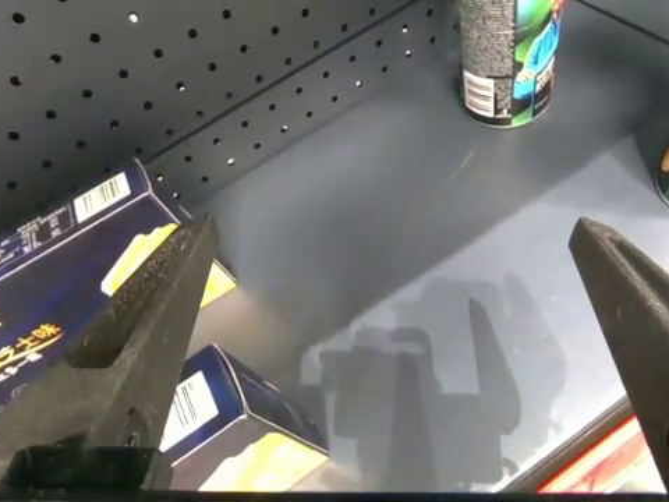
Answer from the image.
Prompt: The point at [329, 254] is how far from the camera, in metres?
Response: 0.31

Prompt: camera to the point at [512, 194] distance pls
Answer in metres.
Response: 0.30

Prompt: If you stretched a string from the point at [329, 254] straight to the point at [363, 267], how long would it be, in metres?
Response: 0.03

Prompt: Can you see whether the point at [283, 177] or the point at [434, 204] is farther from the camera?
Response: point at [283, 177]

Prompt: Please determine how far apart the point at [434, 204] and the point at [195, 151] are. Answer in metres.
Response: 0.18

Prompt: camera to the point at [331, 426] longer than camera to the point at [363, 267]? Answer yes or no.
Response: no

